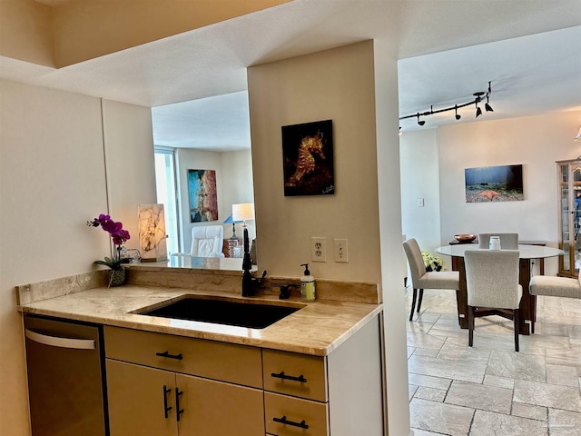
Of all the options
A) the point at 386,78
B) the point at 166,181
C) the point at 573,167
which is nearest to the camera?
the point at 386,78

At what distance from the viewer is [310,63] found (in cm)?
208

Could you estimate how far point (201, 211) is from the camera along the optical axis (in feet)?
25.2

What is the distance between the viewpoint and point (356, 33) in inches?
72.2

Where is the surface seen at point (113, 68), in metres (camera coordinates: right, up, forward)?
(-0.94, 0.79, 2.19)

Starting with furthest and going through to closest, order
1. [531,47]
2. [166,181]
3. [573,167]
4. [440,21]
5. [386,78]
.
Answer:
[166,181] → [573,167] → [531,47] → [386,78] → [440,21]

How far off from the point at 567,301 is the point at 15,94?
19.2ft

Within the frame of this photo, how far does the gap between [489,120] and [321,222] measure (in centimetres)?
487

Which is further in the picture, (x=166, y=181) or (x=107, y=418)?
(x=166, y=181)

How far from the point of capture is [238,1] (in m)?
1.64

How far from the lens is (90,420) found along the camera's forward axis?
2051 mm

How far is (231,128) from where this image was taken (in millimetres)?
5566

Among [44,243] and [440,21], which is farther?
[44,243]

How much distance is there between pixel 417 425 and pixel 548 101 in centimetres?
411

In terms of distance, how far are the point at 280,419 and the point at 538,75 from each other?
3.70 meters

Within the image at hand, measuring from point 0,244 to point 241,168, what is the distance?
603 cm

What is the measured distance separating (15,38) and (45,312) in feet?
4.50

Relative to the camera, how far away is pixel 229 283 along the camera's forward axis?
2.39 metres

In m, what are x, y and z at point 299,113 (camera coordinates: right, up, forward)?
(0.04, 0.53, 2.12)

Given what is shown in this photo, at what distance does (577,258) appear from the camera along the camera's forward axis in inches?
216

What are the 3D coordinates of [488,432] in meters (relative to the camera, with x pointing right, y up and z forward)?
(1.15, -1.24, 2.40)

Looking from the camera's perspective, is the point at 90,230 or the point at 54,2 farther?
the point at 90,230

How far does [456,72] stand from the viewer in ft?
11.4
